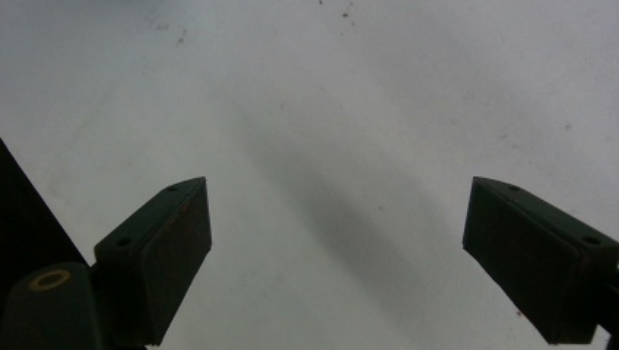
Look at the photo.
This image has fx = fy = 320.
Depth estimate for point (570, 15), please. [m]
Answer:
About 0.126 meters from the camera.
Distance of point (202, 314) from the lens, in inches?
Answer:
Roughly 6.3 inches from the viewpoint.
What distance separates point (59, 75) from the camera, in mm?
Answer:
177 millimeters, roughly.
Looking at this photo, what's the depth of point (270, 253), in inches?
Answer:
Its depth is about 6.0 inches.
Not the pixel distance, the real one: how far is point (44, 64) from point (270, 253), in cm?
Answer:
~16.7 centimeters
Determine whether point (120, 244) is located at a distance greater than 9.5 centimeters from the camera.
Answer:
no
